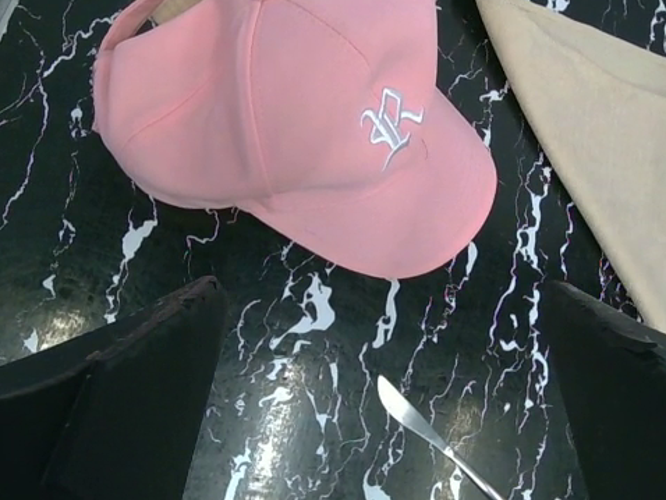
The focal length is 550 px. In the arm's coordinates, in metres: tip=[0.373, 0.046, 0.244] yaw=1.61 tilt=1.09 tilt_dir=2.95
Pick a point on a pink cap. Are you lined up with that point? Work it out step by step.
Pink cap: pixel (286, 103)
Spot straight below the gripper: (249, 305)
Offset right in the image ≈ -0.004 m
Offset up in the image ≈ 0.100 m
Image right, in the arm's axes = (cos(yaw), sin(yaw)) = (cos(1.61), sin(1.61)) = (-0.039, 0.999)
Image up, in the arm's axes = (-sin(yaw), cos(yaw)) = (-0.999, -0.039)
Move = offset right × image right + offset up × image up = -0.004 × (-0.039, 0.999) + 0.100 × (-0.999, -0.039) = (-0.100, -0.008) m
Goal = tip + move = (0.373, 0.046) + (-0.100, -0.008) = (0.273, 0.038) m
Distance to move = √((-0.100)² + (-0.008)²) = 0.100 m
Lined up (within 0.02 m)? 0.100 ≥ 0.02, so no
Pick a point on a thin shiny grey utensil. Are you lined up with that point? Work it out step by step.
Thin shiny grey utensil: pixel (395, 403)
Spot straight below the gripper: (249, 305)
Offset right in the image ≈ 0.106 m
Offset up in the image ≈ -0.068 m
Image right, in the arm's axes = (cos(yaw), sin(yaw)) = (cos(1.61), sin(1.61)) = (-0.039, 0.999)
Image up, in the arm's axes = (-sin(yaw), cos(yaw)) = (-0.999, -0.039)
Move = offset right × image right + offset up × image up = 0.106 × (-0.039, 0.999) + (-0.068) × (-0.999, -0.039) = (0.064, 0.109) m
Goal = tip + move = (0.373, 0.046) + (0.064, 0.109) = (0.437, 0.155) m
Distance to move = √(0.064² + 0.109²) = 0.126 m
Lined up (within 0.02 m)? 0.126 ≥ 0.02, so no
